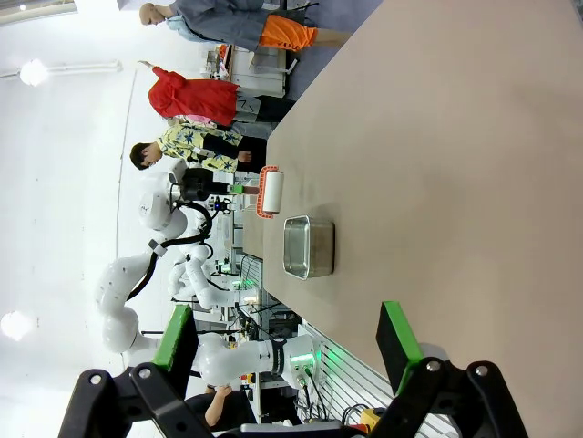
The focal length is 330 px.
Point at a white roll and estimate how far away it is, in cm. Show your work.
Pixel: (274, 178)
Endpoints: (271, 212), (275, 171)
Size in pixels = sqrt((275 - 271)^2 + (212 - 171)^2) = 41 px
Real size ≈ 10.2 cm
Depth = focal length * real size / size in pixels = 330 * 10.2 / 41 = 82.1 cm
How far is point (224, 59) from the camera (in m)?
3.923
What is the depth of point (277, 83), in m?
4.253
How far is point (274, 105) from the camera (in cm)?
317.9
